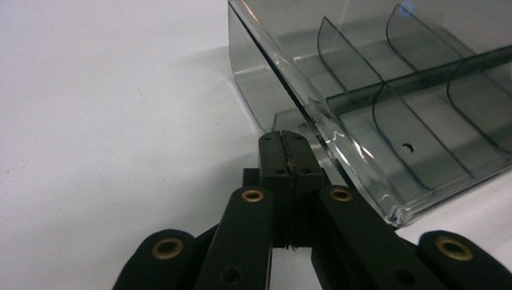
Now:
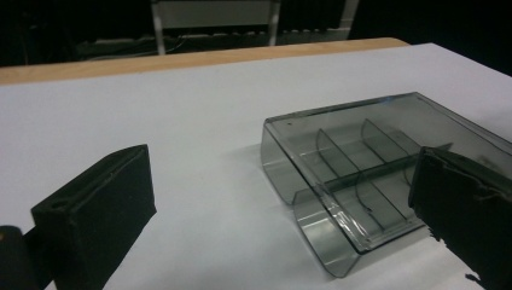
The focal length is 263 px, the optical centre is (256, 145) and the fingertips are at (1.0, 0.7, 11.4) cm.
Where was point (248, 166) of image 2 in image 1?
[212, 76]
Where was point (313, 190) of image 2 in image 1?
[304, 112]
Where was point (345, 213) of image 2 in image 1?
[355, 146]
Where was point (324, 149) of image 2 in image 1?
[328, 51]
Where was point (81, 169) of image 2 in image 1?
out of view
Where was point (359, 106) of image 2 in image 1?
out of view
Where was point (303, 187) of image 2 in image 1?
[288, 107]
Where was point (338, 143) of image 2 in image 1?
[352, 42]
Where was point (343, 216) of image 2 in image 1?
[349, 152]
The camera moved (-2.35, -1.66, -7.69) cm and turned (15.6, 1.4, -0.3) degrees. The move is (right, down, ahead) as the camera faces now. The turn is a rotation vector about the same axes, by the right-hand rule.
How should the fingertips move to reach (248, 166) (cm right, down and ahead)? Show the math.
In image 1: (212, 76)
Lens distortion: small
Without the rotation = (212, 76) rotated by (-15.6, -1.4, 0.3) degrees = (207, 149)
Shift in x = 207 - 248 = -41 px
Pixels from centre = 207 - 256 = -49 px
Depth = (focal length * move right - pixels from centre * move ahead) / shift = (263 * (-2.35) - (-49) * (-7.69)) / (-41) = (-618.05 - 376.81) / (-41) = -994.86 / (-41) = 24.3 cm
Right of the camera = (x - centre x) * depth / focal length = (248 - 256) * 24.3 / 263 = -0.7 cm
Down from the camera = (y - centre y) * depth / focal length = (166 - 145) * 24.3 / 263 = 1.9 cm
From the fingertips = (right, down, depth) - fingertips = (-0.7, 1.9, 24.3) - (1.0, 0.7, 11.4) = (-1.7, 1.2, 12.9) cm
Would the fingertips close on that exact spot? no
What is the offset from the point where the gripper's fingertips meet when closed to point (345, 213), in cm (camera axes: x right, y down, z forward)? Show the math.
In image 1: (355, 146)
Lens distortion: small, but there's too little parallax to triangulate reliably
Estimated depth ≈ 15.7 cm
Right of the camera = (x - centre x) * depth / focal length = (345 - 256) * 15.7 / 263 = 5.3 cm
Down from the camera = (y - centre y) * depth / focal length = (213 - 145) * 15.7 / 263 = 4.1 cm
From the fingertips = (right, down, depth) - fingertips = (5.3, 4.1, 15.7) - (1.0, 0.7, 11.4) = (4.3, 3.4, 4.3) cm
Would the fingertips close on that exact spot? no
